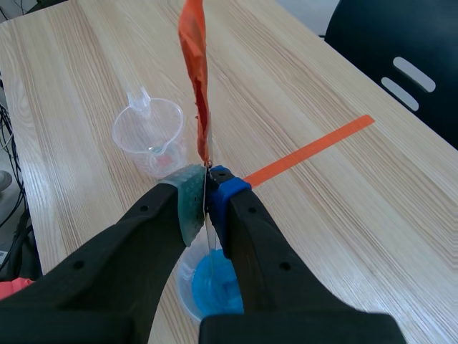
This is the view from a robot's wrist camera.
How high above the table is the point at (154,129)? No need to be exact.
3 centimeters
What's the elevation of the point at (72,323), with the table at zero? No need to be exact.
32 centimeters
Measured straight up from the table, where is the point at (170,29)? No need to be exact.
0 centimeters
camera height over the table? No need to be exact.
37 centimeters
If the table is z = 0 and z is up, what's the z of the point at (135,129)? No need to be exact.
6 centimeters
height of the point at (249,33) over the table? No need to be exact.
0 centimeters
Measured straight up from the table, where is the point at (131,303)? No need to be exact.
29 centimeters
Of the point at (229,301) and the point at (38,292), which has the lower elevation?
the point at (229,301)
